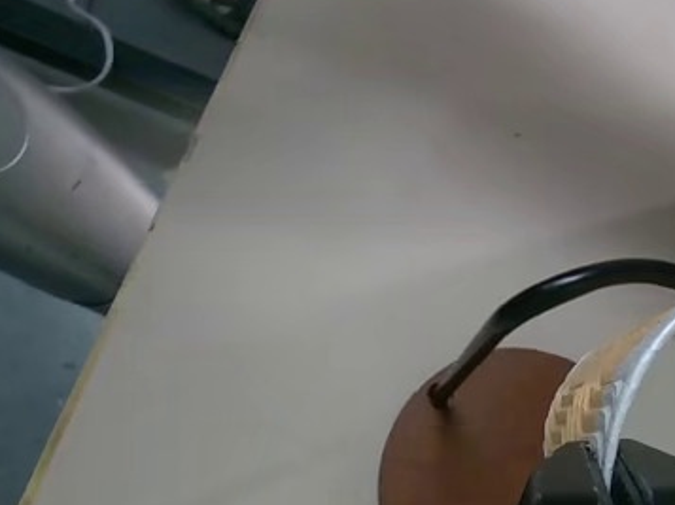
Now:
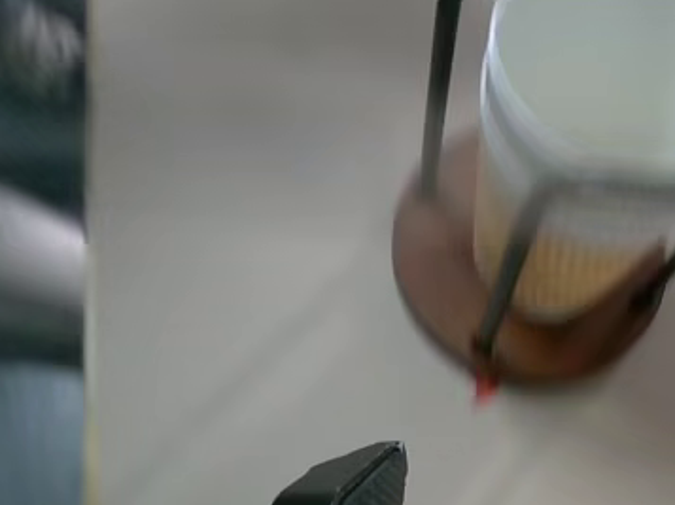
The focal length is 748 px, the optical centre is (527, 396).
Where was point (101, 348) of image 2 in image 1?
[92, 385]
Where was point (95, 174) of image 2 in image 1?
[162, 217]
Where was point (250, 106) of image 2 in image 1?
[331, 206]
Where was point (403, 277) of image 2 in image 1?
[396, 429]
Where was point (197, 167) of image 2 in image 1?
[257, 246]
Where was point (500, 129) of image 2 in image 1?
moved
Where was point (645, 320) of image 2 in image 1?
out of view
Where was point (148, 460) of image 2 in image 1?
out of view
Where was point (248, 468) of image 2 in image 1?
out of view
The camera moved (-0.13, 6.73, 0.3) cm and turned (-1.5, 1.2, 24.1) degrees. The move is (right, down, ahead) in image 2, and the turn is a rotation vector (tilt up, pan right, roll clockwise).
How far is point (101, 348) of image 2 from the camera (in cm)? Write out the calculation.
Match in image 1: (92, 385)
Lens distortion: small
Without the rotation = (92, 385) rotated by (1.5, -1.2, -24.1) degrees = (102, 549)
Shift in y = 549 - 348 = 201 px
Pixels from centre = 549 - 396 = 153 px
Depth = (focal length * move down - pixels from centre * move ahead) / shift = (748 * 6.73 - 153 * 0.3) / 201 = (5034.04 - 45.9) / 201 = 4988.14 / 201 = 24.8 cm
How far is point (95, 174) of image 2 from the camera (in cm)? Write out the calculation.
Match in image 1: (162, 217)
Lens distortion: too large to triangulate
Estimated depth ~ 26.0 cm
